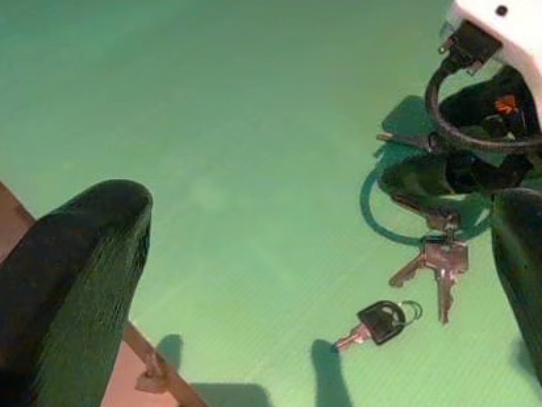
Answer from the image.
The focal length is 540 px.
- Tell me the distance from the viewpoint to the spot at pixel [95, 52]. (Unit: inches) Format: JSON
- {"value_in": 16.7}
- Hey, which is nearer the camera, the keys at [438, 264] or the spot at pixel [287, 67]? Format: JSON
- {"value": "keys at [438, 264]"}
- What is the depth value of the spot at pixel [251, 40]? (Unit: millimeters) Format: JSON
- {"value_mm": 436}
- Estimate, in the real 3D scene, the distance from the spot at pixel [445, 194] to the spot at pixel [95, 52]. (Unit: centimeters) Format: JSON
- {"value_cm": 29.1}
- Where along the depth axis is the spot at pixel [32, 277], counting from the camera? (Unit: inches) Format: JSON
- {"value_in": 2.6}
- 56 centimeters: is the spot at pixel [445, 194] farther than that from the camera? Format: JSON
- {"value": false}
